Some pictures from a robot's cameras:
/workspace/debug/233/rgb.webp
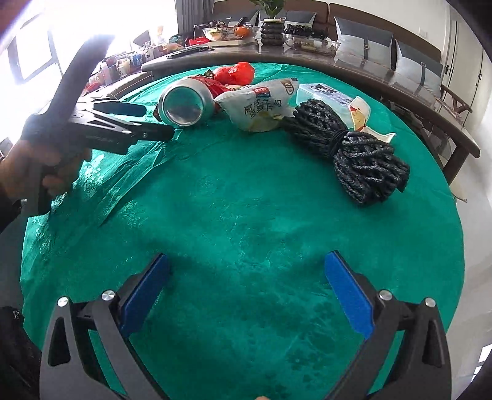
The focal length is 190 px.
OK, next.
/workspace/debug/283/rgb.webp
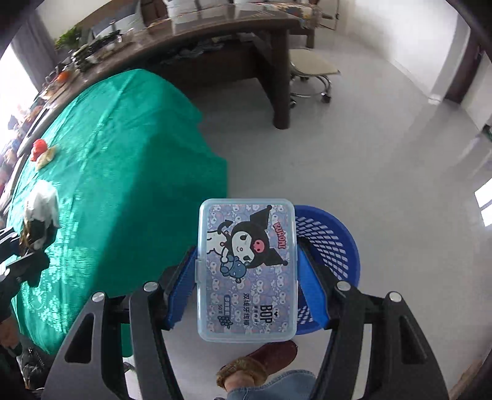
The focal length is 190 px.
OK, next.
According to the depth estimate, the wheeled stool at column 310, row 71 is six hundred twenty-six millimetres from the camera.
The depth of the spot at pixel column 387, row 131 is seven hundred forty-three millimetres.
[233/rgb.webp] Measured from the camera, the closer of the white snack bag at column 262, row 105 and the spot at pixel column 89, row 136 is the spot at pixel column 89, row 136.
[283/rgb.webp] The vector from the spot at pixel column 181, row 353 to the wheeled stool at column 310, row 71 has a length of one thousand one hundred eighty-three millimetres.
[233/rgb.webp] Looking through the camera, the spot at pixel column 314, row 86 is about two hundred twenty-three millimetres away.
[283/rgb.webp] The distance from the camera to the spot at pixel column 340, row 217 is six hundred three millimetres.
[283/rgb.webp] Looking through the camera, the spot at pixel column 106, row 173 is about one hundred eighty-three millimetres away.
